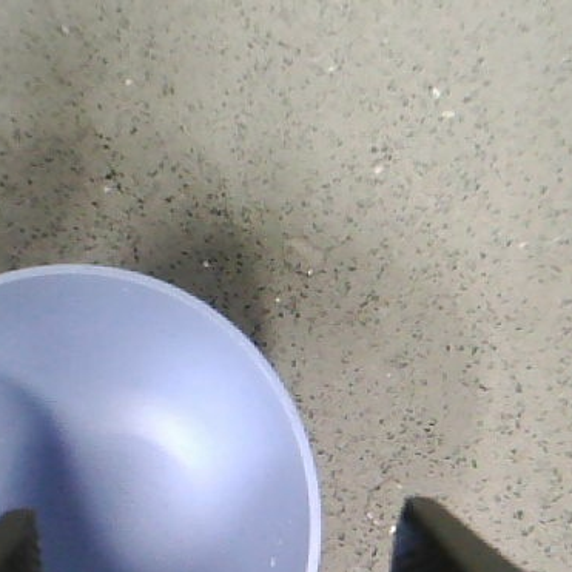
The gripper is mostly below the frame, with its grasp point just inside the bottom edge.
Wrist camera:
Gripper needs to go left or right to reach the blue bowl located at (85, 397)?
left
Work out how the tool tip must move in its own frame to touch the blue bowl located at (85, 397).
left 4.7 centimeters / down 3.6 centimeters / forward 14.4 centimeters
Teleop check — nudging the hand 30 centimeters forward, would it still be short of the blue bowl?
no
